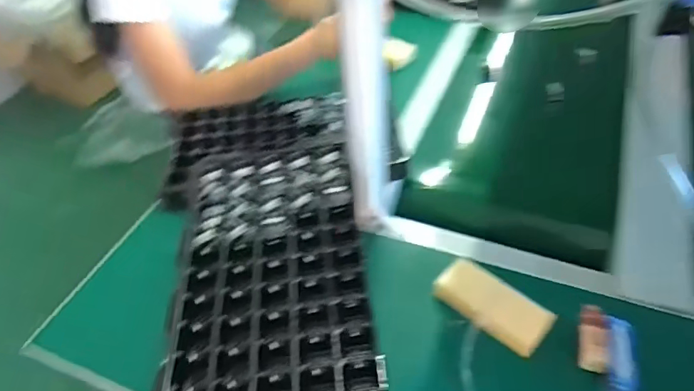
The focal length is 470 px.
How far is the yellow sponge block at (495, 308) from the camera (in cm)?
52.2
